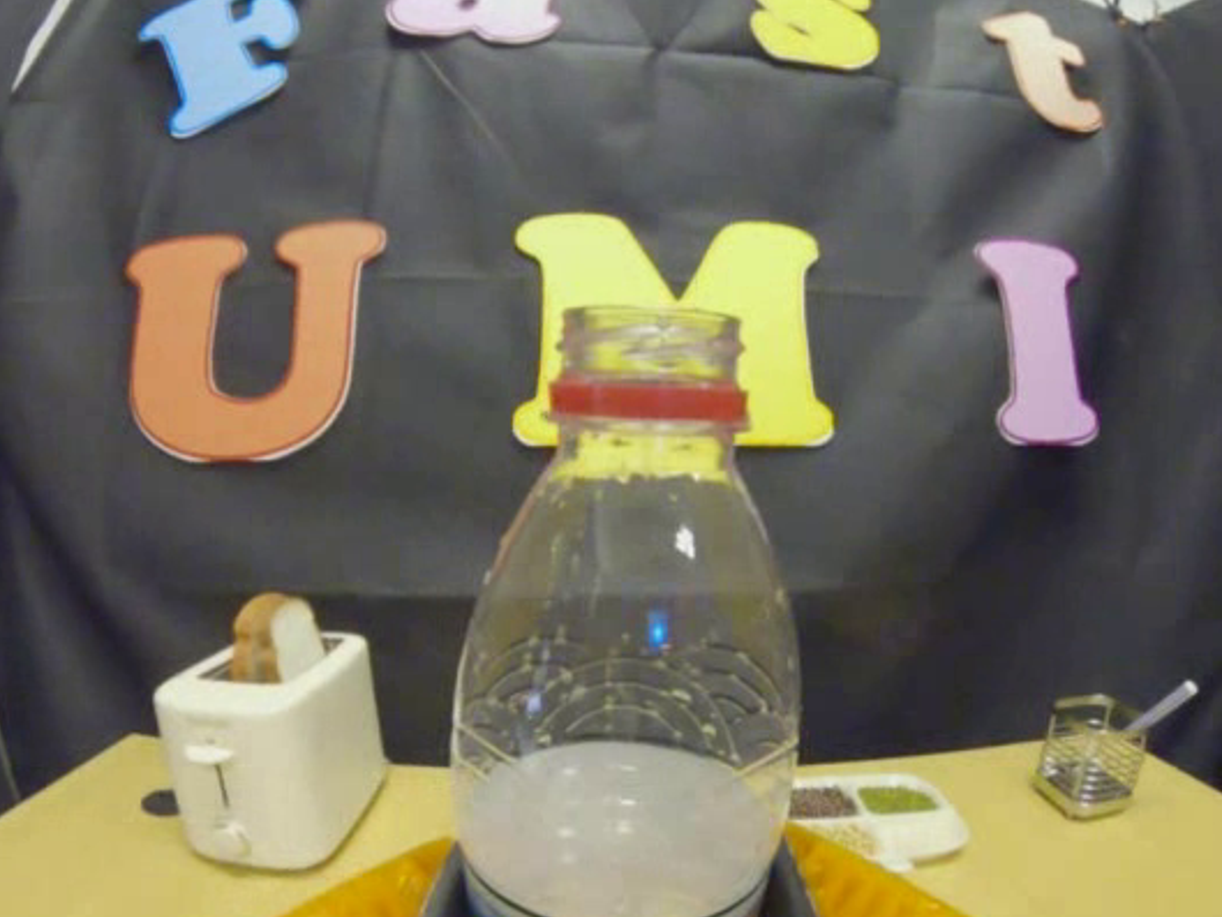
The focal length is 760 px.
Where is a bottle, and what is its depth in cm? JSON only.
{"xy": [631, 650], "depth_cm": 10.5}
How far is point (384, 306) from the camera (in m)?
0.80
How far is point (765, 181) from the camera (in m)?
0.84
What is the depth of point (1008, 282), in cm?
86.3
